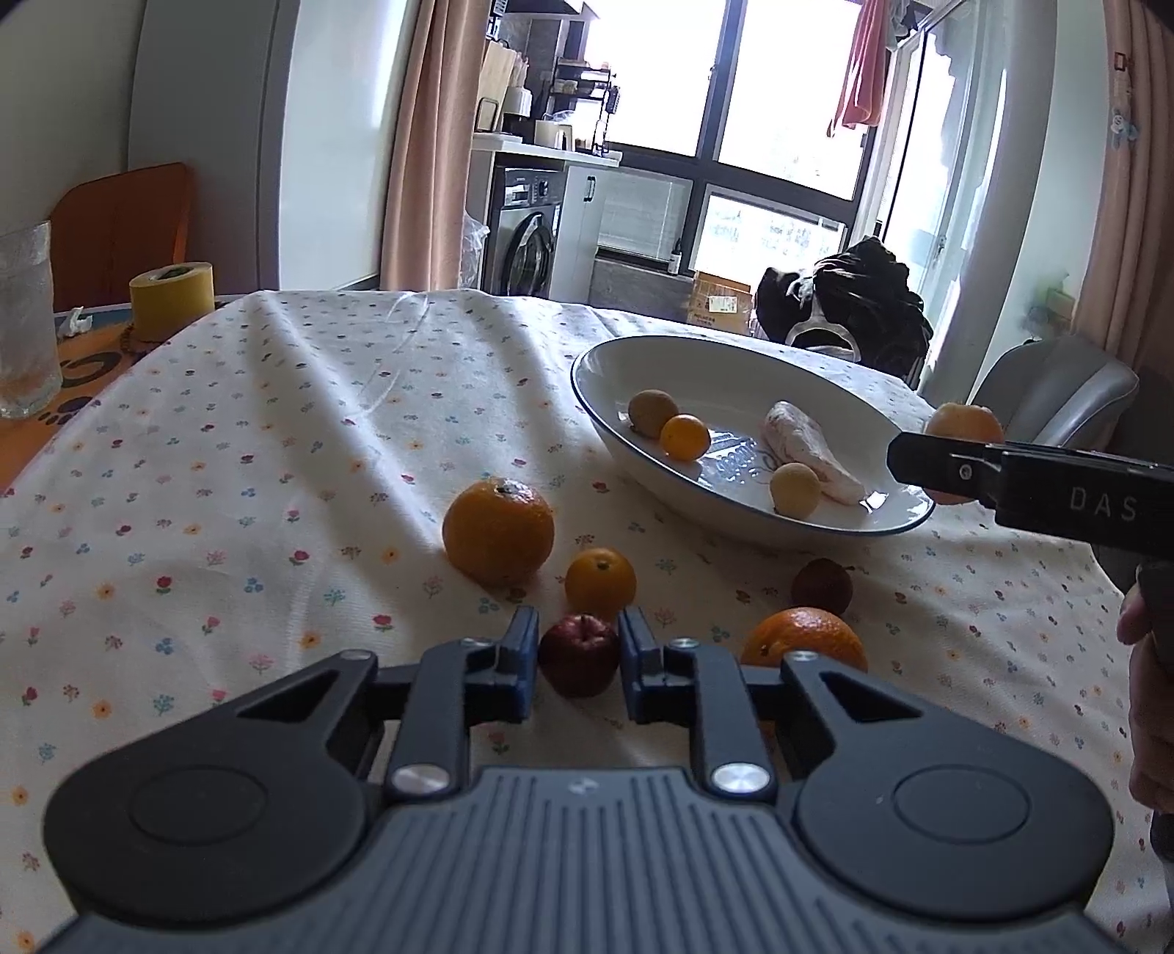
(1) Sweeping your eyes right to left across the picture, which one do you see second, the smaller orange near (601, 577) or the small round brown fruit near (821, 584)?
Solution: the smaller orange
(2) If the small round brown fruit near (821, 584) were moved to the other side of the smaller orange near (601, 577), which way would it travel in the picture, left or right?
Solution: left
